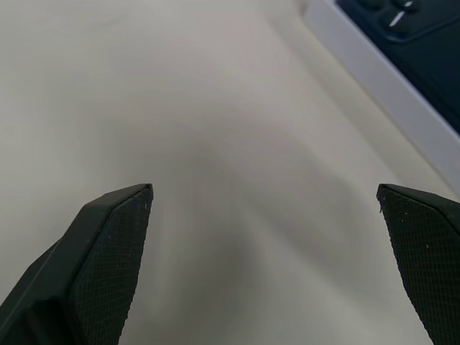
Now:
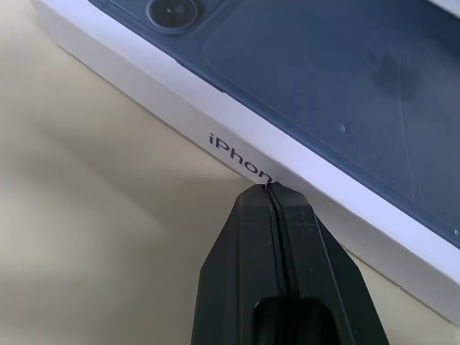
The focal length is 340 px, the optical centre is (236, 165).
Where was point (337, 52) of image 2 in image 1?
out of view
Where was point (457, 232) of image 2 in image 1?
out of view
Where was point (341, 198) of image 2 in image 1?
out of view
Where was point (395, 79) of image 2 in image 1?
out of view
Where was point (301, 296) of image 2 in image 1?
on the gripper
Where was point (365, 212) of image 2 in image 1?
out of view
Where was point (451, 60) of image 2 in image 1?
out of view
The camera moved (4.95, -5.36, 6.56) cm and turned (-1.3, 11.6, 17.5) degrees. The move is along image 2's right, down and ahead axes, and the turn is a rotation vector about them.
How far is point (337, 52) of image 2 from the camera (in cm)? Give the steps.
Match in image 1: out of view, so can't triangulate
Depth by eye ≈ 9.7 cm
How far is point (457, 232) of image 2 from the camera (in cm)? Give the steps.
Match in image 1: out of view, so can't triangulate
Depth by eye ≈ 8.1 cm
